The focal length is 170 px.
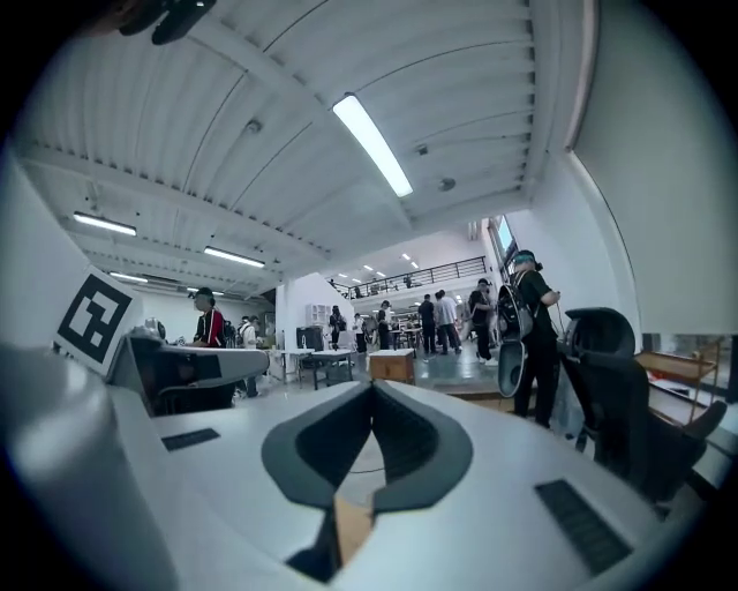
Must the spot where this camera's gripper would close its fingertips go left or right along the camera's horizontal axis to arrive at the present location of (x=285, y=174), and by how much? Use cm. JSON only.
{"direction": "left", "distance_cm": 97.6}

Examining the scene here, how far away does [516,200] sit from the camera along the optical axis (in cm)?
194.9

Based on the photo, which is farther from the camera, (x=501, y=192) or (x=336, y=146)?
(x=501, y=192)

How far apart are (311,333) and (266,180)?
10.832ft

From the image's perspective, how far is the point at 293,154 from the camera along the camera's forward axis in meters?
1.378

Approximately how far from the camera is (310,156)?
1.448 m

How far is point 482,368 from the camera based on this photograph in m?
2.522

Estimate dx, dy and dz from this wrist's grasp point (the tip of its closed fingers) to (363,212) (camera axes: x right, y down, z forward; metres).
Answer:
(-0.121, -1.356, 2.379)

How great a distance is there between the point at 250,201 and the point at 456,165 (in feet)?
8.650

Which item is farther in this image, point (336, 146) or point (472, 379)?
point (472, 379)

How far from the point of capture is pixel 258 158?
4.327 feet

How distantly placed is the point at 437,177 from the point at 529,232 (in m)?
1.858

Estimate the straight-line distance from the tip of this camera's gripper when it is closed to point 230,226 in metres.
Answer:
2.990

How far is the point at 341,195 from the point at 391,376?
8.569 feet

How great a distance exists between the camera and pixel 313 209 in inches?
89.46

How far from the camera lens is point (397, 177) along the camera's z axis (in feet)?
5.040

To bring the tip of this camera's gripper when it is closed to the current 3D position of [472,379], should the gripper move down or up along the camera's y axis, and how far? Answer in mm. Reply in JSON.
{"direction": "down", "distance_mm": 1133}

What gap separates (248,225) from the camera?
2.170 m

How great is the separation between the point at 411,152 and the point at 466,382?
9.741 ft

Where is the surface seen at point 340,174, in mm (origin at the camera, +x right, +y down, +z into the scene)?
(-365, -1434, 1751)

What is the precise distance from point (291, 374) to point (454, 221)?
476.8 centimetres

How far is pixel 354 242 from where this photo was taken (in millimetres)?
3358

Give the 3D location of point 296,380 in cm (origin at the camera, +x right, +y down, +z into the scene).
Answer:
(-179.2, 194.6, 373.1)

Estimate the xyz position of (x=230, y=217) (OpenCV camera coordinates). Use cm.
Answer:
(-200.5, -114.3, 191.8)

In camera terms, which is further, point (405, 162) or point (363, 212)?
point (363, 212)
